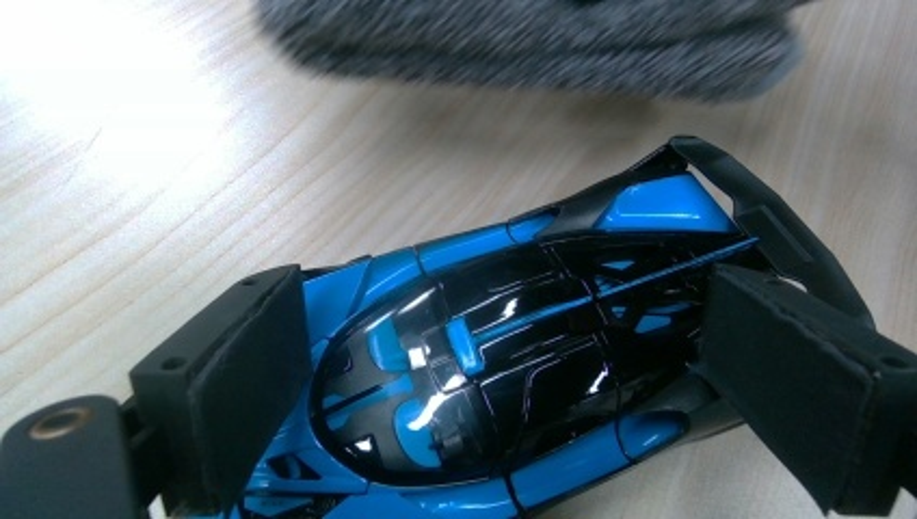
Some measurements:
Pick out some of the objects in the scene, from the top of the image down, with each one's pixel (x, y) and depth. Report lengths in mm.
1. gray fabric object: [708, 50]; 122 mm
2. blue toy car: [513, 368]; 89 mm

